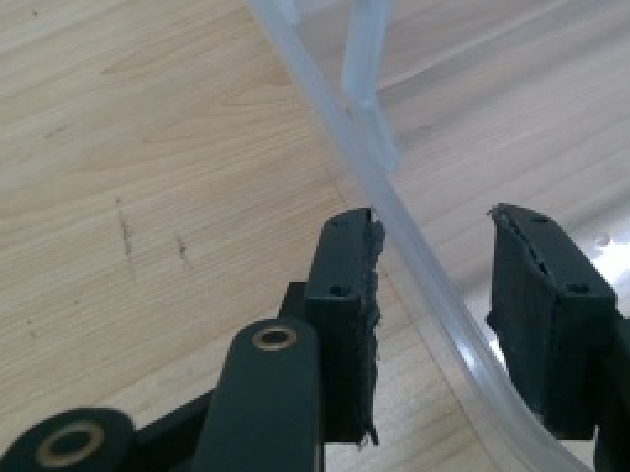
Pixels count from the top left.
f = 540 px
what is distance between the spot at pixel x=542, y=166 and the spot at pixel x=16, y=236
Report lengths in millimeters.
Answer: 222 millimeters
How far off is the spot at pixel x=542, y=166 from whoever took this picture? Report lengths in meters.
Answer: 0.203 meters
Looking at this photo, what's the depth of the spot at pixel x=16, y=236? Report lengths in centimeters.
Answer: 24.5 centimeters
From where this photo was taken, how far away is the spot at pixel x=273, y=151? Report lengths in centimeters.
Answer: 23.5 centimeters
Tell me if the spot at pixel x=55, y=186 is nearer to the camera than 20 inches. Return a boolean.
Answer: true
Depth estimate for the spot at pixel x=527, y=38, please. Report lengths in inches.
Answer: 9.2 inches
